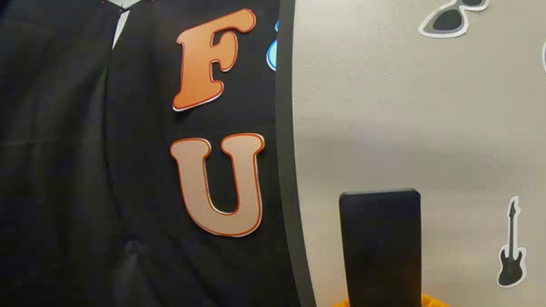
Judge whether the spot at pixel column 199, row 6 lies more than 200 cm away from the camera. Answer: no
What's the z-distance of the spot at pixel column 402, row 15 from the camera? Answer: approx. 12.5 cm
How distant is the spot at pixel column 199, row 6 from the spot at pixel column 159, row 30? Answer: approx. 16.3 cm
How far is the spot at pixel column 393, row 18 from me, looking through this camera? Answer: approx. 12.7 cm
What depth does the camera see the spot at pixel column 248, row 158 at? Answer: approx. 69.6 cm
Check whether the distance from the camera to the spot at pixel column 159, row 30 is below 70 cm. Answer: no
